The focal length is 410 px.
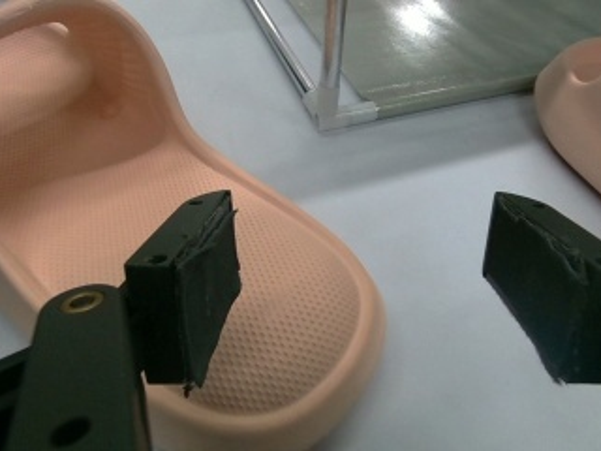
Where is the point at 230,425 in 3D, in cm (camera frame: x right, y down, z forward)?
(-1.8, 5.3, 10.9)

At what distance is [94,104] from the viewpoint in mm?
211

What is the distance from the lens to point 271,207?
0.155 meters

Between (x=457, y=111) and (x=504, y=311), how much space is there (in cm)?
13.5

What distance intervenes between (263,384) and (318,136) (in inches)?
5.92

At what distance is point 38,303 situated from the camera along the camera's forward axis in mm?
131

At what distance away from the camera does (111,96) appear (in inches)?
8.26

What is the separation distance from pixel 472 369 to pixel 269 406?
8.0 cm

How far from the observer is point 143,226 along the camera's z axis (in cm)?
15.0

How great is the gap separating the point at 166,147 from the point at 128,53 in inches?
1.71

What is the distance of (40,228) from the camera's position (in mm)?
154

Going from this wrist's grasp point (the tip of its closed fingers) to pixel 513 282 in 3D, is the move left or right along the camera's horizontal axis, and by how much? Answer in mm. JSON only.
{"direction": "right", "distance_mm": 30}

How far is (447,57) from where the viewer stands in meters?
0.282

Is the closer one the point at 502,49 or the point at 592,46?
the point at 592,46

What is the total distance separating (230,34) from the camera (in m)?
0.300

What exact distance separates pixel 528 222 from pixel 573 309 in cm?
2.2

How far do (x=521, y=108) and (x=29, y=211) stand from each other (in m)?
0.266

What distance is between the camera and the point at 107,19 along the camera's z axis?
161 mm

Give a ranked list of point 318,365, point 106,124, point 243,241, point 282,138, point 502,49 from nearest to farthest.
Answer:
point 318,365
point 243,241
point 106,124
point 282,138
point 502,49

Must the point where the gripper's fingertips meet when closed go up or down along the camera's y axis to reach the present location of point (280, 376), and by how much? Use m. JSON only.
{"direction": "down", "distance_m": 0.040}

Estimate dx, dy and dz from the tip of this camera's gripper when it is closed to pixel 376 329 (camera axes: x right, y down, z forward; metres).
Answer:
(0.005, 0.031, 0.019)

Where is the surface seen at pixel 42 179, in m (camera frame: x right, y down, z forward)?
(-0.107, -0.019, 0.178)

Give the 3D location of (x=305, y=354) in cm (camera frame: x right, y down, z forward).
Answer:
(0.2, 3.7, 11.6)

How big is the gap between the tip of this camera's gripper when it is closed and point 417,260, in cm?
7.4

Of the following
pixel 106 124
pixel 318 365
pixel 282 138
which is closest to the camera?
pixel 318 365

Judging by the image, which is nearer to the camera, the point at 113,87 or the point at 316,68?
the point at 113,87

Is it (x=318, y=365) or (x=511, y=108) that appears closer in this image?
(x=318, y=365)
